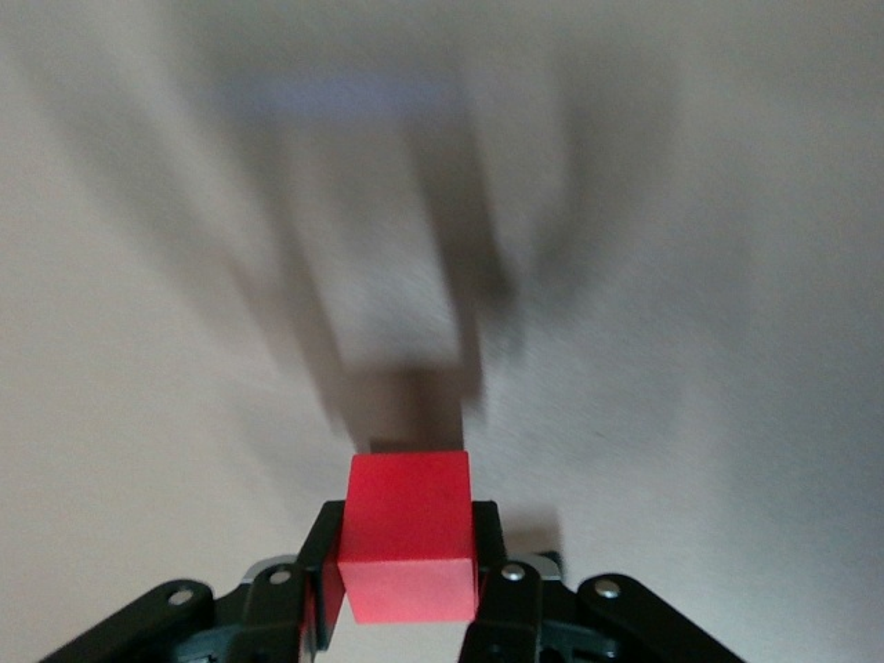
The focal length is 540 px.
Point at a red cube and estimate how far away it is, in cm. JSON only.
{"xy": [406, 558], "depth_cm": 13.7}
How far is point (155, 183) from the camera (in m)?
0.131
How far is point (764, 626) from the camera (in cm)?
24.6
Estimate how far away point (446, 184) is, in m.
0.131
